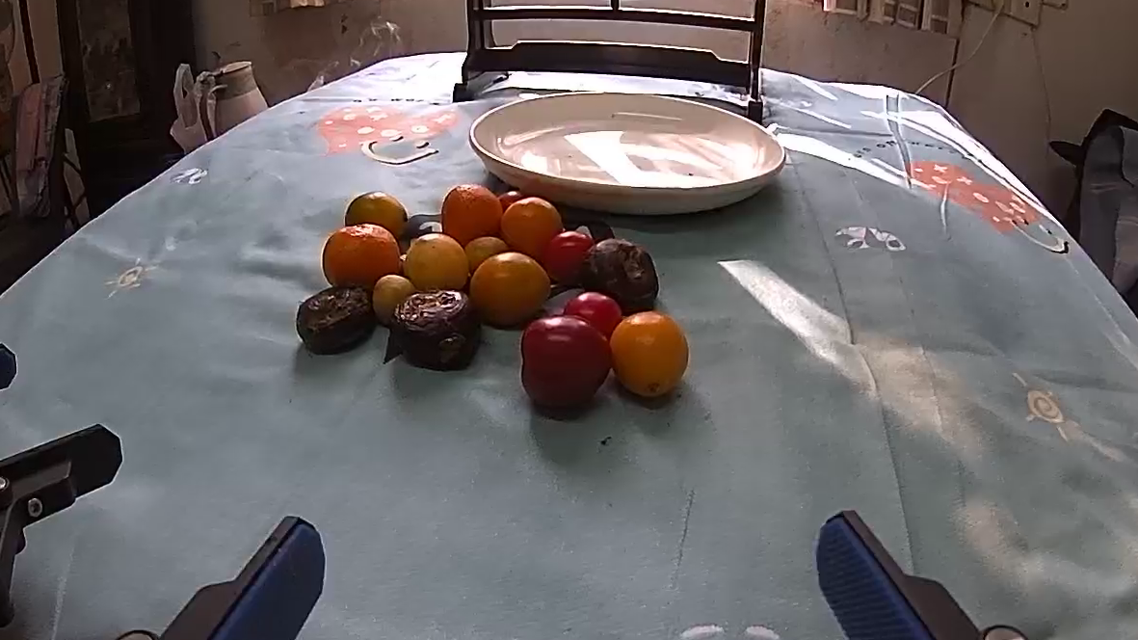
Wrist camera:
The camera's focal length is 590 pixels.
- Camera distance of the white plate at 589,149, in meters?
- 0.494 meters
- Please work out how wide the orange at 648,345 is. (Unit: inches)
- 1.3 inches
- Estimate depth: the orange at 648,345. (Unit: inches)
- 9.8 inches
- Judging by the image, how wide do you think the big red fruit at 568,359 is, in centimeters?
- 3.7 centimeters
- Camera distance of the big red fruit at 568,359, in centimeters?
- 24.3 centimeters
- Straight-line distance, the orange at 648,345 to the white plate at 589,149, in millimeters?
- 299 millimeters
